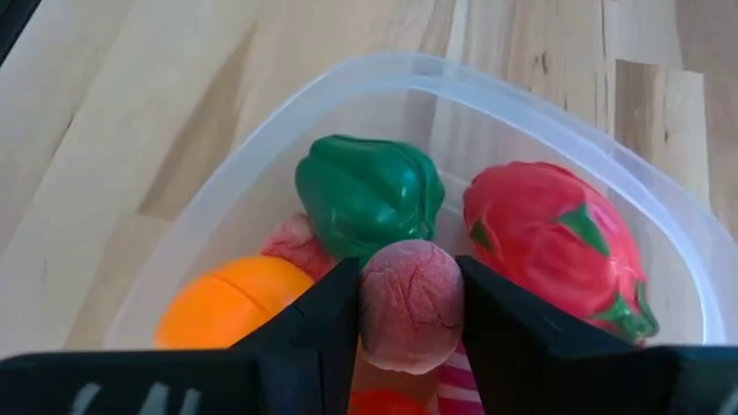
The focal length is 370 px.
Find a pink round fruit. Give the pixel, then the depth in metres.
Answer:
(412,302), 0.089 metres

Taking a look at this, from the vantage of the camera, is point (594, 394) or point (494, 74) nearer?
point (594, 394)

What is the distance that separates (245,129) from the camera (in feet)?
0.582

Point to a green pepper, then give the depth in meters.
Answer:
[369, 197], 0.125 meters

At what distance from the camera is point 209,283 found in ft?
0.370

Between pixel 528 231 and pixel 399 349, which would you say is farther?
pixel 528 231

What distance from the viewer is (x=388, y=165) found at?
0.414ft

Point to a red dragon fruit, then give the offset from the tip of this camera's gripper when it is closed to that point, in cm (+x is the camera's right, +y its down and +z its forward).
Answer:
(554, 249), offset (4.4, -0.6, 0.5)

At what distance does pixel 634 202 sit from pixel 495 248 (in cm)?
9.0

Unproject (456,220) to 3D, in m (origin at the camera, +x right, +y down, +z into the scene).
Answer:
(0.035, 0.005, 0.164)

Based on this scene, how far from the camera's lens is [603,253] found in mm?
110

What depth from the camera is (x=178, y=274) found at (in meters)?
0.158

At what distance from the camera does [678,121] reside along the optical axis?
182 mm

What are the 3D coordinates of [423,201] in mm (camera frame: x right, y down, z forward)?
(16, -3, 129)

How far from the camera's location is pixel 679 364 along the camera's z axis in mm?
36

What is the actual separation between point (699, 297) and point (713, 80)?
4.48 inches

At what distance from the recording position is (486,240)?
0.128m

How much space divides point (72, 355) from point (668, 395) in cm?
5.9

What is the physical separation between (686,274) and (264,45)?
0.223 metres
